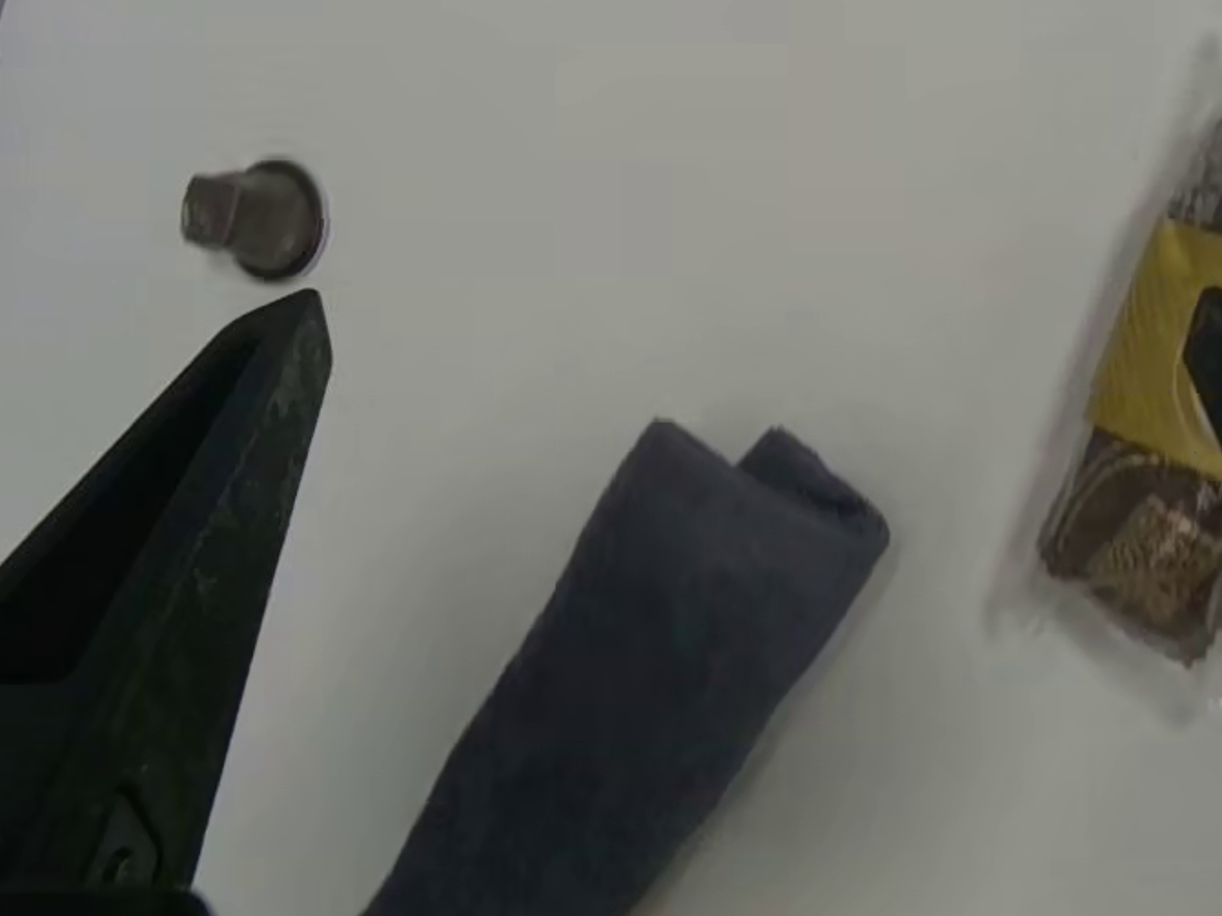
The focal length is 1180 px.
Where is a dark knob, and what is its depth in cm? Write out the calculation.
Pixel: (259, 219)
Opposite edges: (183, 221), (326, 221)
Size in the image = 326 - 183 = 143 px
Physical size ≈ 3.8 cm
Distance from the camera = focal length · physical size / size in the image = 1180 · 3.8 / 143 = 31.4 cm
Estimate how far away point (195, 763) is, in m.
0.086
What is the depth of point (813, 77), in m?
0.277
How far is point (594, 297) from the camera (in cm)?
30.2
